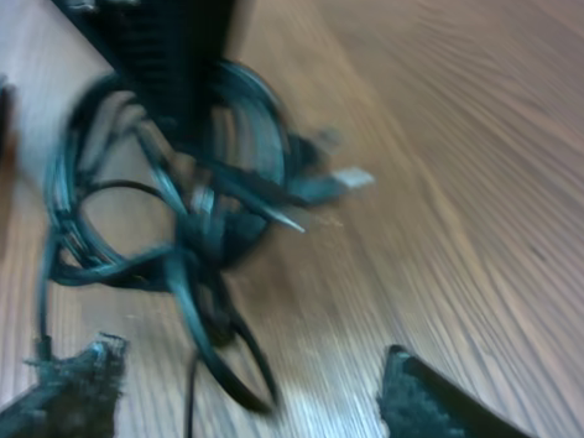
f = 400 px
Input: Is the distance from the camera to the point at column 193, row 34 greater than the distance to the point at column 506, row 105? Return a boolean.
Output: false
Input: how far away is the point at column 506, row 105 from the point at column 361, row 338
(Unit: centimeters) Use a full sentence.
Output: A straight line from the point at column 361, row 338 to the point at column 506, row 105 would be 24.5 cm long.
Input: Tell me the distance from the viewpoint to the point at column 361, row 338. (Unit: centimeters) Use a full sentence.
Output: The picture puts the point at column 361, row 338 at a depth of 25.3 cm.
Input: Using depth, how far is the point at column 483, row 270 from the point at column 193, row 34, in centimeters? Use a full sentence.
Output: Taking depth into account, the point at column 483, row 270 and the point at column 193, row 34 are 23.3 cm apart.
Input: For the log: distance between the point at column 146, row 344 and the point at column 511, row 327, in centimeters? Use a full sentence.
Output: Going straight from the point at column 146, row 344 to the point at column 511, row 327 covers 22.8 cm.
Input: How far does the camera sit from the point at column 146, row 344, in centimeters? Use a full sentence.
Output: The depth of the point at column 146, row 344 is 25.9 cm.
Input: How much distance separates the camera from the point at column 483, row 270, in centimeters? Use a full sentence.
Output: The point at column 483, row 270 is at a depth of 27.4 cm.
